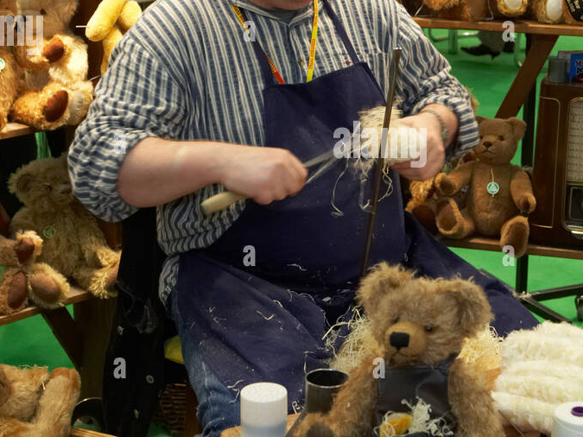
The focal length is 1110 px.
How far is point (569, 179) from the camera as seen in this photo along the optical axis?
309 centimetres

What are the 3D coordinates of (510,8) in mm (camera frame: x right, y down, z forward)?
(613, -589, 3066)

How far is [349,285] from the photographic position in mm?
2222

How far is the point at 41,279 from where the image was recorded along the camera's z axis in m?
2.88

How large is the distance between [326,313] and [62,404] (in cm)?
52

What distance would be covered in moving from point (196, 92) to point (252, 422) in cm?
79

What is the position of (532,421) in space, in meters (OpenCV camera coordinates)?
(0.37, 0.31, 1.68)

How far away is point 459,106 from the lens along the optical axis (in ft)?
7.74

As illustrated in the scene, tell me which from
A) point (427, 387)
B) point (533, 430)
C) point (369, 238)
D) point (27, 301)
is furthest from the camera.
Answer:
point (27, 301)

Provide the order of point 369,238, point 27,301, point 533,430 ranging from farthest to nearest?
point 27,301, point 369,238, point 533,430

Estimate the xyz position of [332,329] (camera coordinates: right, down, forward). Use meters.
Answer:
(0.08, 0.21, 2.13)

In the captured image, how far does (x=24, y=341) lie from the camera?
3.54 m

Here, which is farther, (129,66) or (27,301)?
(27,301)

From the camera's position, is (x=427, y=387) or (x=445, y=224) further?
(x=445, y=224)

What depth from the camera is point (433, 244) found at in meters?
2.38

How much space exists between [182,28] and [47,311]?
1.08m

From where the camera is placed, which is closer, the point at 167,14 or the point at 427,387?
the point at 427,387

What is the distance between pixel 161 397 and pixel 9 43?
0.98 metres

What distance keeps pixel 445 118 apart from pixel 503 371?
26.5 inches

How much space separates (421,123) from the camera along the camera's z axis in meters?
2.20

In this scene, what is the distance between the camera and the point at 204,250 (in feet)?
7.27

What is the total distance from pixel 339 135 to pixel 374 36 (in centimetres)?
30

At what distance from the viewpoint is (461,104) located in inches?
93.2
